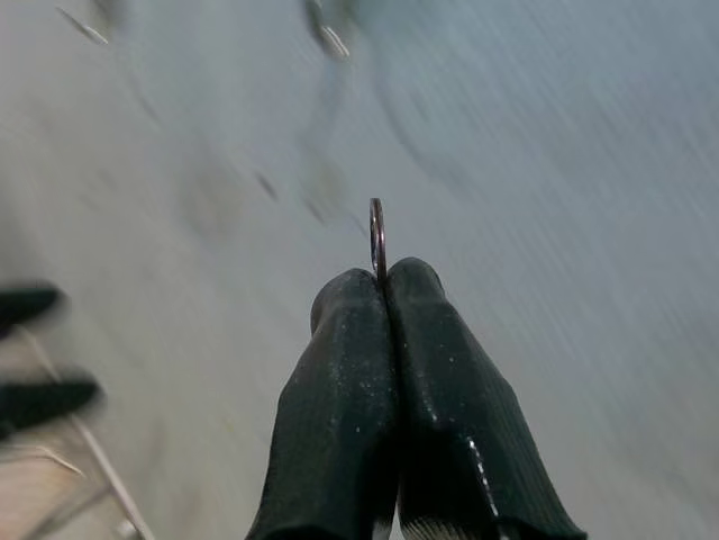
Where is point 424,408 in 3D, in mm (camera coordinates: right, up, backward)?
(9, -20, -60)

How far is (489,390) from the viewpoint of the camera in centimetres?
6.0

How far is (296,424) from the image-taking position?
0.06 m

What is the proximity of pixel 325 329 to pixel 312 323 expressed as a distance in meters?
0.02

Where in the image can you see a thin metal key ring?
[375, 232]

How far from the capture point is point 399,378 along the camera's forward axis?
0.212ft

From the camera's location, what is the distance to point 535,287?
0.460 ft

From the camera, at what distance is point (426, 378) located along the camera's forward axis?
0.204ft

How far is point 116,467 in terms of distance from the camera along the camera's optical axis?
98.6 centimetres

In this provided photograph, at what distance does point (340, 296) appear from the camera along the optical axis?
0.265 ft

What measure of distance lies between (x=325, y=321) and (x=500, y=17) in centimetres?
9.8

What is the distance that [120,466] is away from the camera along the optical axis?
2.986 feet

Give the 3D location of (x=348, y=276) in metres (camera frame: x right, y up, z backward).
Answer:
(-0.002, -0.003, -0.097)
